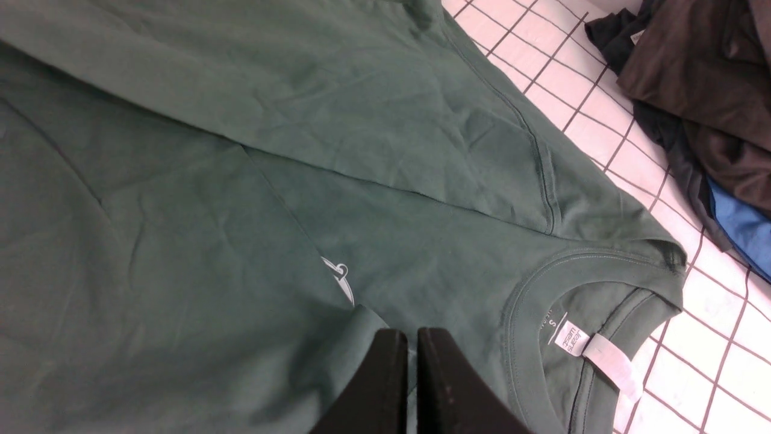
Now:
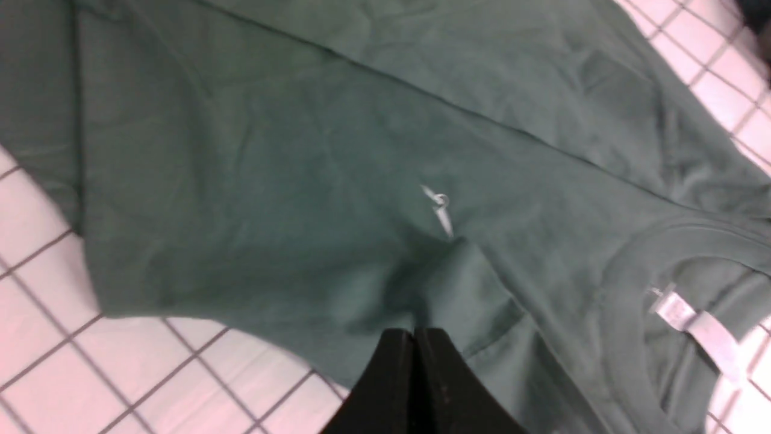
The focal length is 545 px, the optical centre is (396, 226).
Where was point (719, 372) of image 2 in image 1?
[618, 390]
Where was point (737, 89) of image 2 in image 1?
[607, 126]
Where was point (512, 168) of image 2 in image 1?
[406, 228]
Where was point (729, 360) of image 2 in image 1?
[624, 376]
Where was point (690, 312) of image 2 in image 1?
[584, 337]
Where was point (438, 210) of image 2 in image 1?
[340, 279]
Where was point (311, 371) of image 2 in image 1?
out of view
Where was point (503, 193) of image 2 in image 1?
[400, 253]
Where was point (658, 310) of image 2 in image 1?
[554, 340]
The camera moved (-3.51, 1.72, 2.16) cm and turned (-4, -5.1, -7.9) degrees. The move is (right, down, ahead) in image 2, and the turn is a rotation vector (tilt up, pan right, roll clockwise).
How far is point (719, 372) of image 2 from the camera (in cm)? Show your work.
In image 1: (618, 390)
Lens distortion: small
With the camera's turn undone = (618, 390) rotated by (4, 5.1, 7.9) degrees = (648, 388)
Shift in x = 648 − 719 = -71 px
Pixels from centre = 648 − 396 = 252 px
Depth = (focal length × move right − pixels from centre × move ahead) ÷ shift = (545 × (-3.51) − 252 × 2.16) ÷ (-71) = (-1912.95 − 544.32) ÷ (-71) = -2457.27 ÷ (-71) = 34.6 cm
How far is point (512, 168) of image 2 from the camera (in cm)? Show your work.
In image 1: (406, 228)
Lens distortion: small
With the camera's turn undone = (406, 228) rotated by (4, 5.1, 7.9) degrees = (457, 195)
Shift in x = 457 − 512 = -55 px
Pixels from centre = 457 − 396 = 61 px
Depth = (focal length × move right − pixels from centre × move ahead) ÷ shift = (545 × (-3.51) − 61 × 2.16) ÷ (-55) = (-1912.95 − 131.76) ÷ (-55) = -2044.71 ÷ (-55) = 37.2 cm
